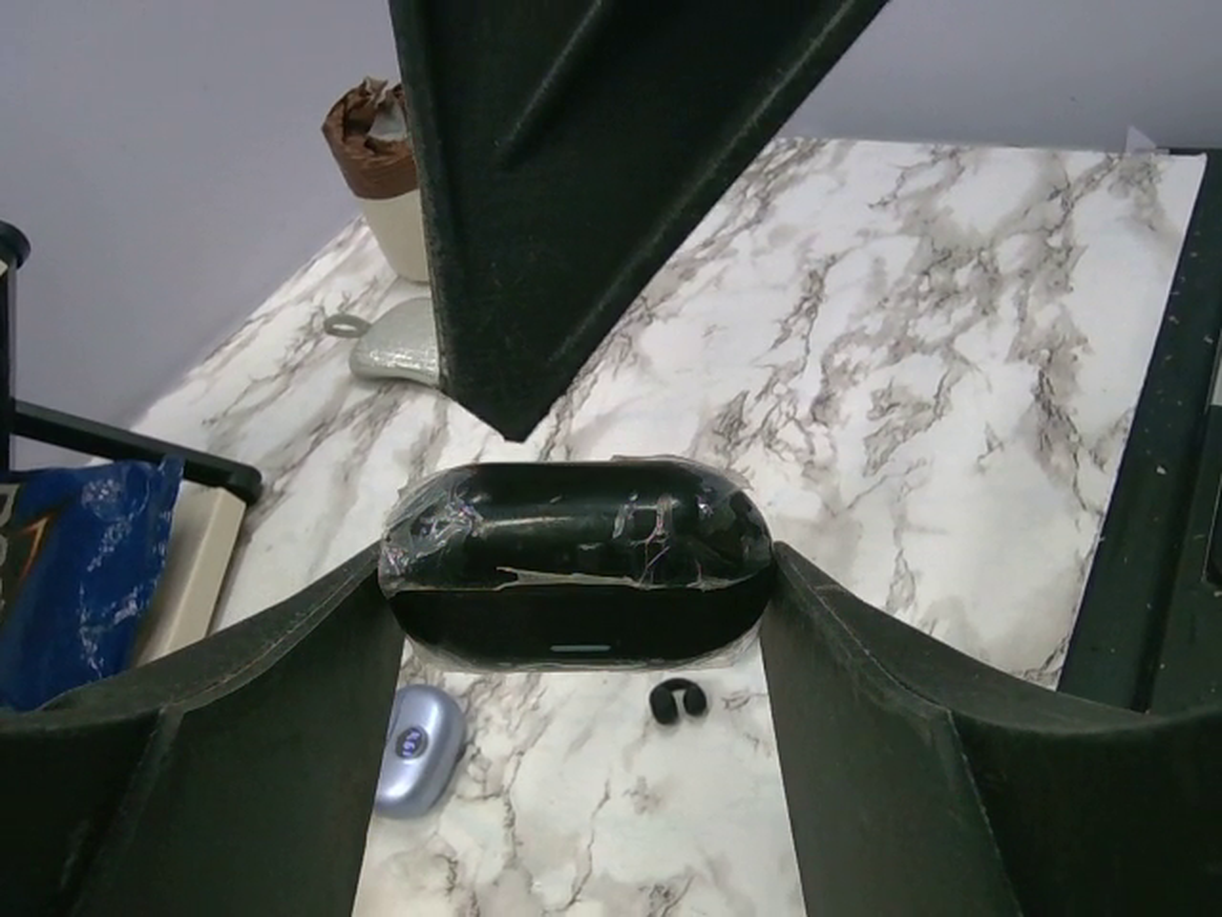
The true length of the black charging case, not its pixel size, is 6.4 cm.
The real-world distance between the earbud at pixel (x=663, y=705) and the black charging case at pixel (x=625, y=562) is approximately 25.5 cm.
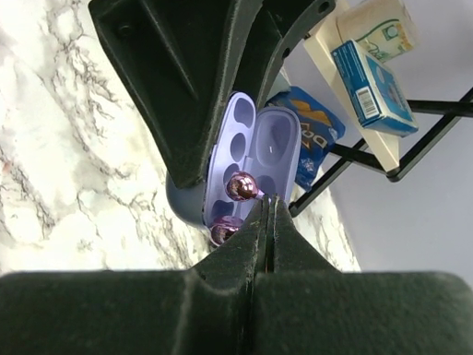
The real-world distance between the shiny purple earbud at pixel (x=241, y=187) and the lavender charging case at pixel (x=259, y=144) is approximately 3.5 cm.
